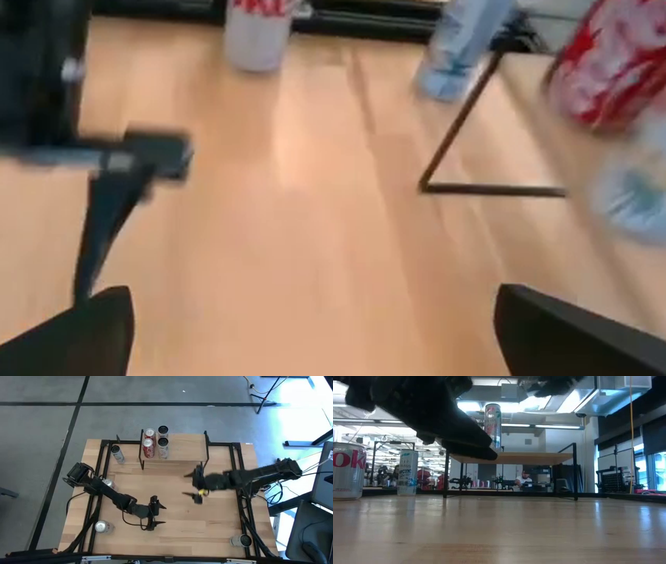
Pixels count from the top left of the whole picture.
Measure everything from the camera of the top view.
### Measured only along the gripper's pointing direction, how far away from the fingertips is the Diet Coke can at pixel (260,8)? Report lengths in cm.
about 41.6 cm

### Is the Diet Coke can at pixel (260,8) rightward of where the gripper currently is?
nope

